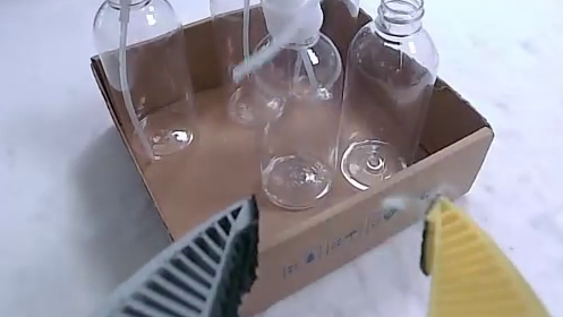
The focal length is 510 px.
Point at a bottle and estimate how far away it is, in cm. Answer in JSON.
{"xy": [137, 27], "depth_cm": 24.9}
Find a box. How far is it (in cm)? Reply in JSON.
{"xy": [190, 185], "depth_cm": 29.9}
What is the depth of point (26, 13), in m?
0.427
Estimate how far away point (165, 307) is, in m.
0.085
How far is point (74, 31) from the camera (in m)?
0.408
